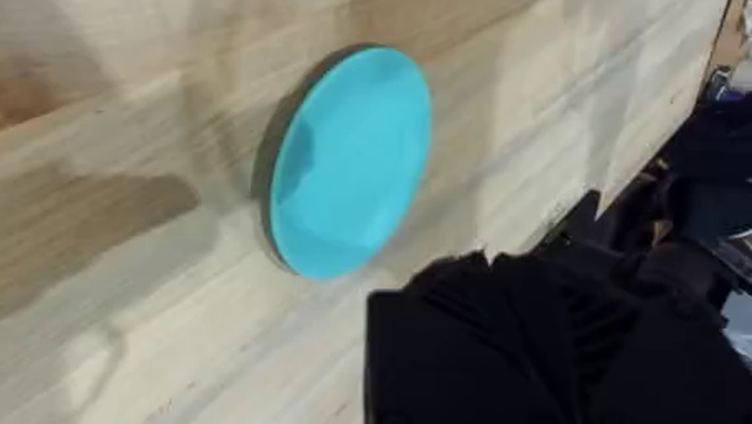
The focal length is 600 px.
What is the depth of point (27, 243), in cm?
18.5
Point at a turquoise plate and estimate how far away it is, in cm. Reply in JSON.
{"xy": [353, 149], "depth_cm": 28.4}
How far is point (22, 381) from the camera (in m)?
0.201
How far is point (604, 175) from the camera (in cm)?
66.4
